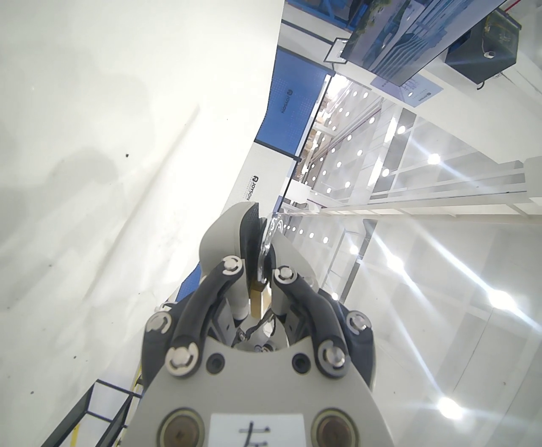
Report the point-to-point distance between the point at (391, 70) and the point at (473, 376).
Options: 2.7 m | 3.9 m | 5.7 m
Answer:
5.7 m
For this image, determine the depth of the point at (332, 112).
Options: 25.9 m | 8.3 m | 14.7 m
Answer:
8.3 m
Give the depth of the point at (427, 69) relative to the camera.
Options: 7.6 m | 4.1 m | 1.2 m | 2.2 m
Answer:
2.2 m
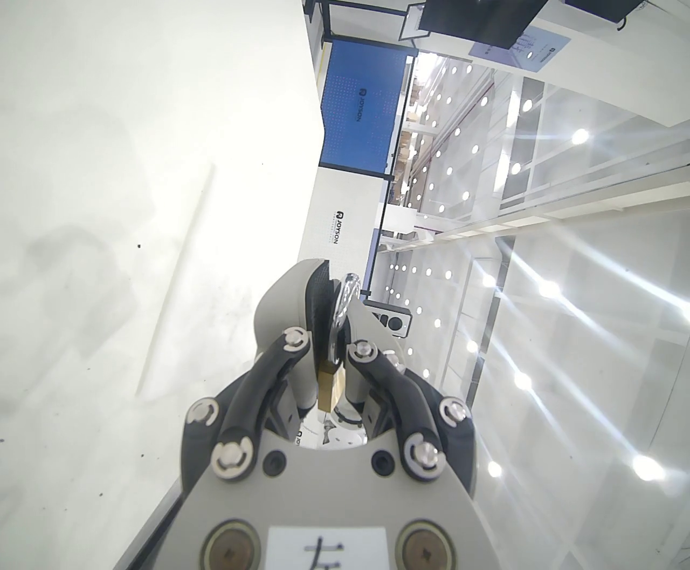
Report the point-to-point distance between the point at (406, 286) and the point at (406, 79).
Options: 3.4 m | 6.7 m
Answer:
6.7 m
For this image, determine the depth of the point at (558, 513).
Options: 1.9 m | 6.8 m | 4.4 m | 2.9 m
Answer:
4.4 m
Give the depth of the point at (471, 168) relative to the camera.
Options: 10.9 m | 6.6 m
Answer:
6.6 m
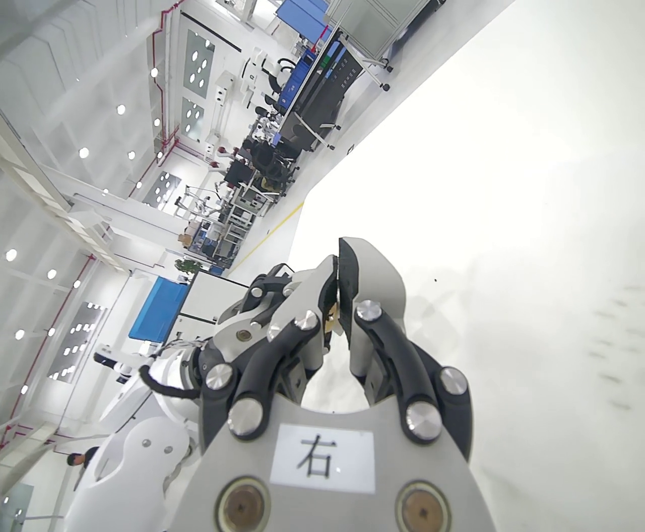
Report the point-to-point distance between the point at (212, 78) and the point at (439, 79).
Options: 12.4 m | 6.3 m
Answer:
6.3 m
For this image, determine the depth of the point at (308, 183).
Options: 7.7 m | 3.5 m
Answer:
3.5 m
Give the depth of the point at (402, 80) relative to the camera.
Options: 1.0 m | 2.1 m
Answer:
2.1 m
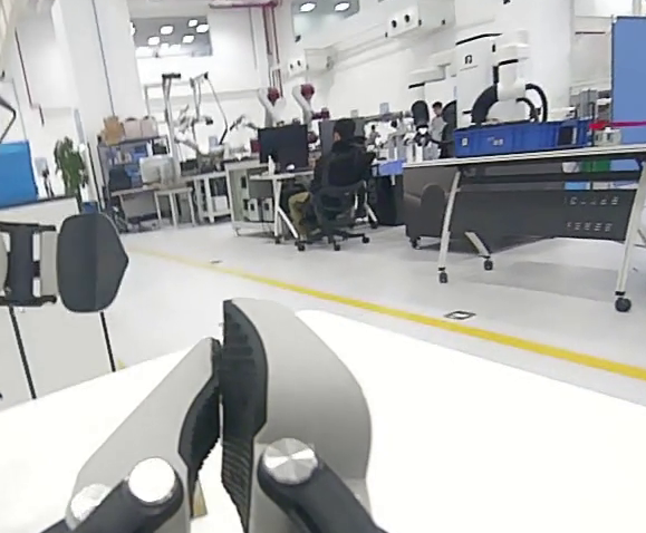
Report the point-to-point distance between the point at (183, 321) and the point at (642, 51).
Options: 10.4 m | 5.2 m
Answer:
5.2 m
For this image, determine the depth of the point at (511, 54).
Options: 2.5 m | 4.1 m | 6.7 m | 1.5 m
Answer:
4.1 m
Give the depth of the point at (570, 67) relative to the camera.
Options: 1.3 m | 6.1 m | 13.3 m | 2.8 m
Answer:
6.1 m
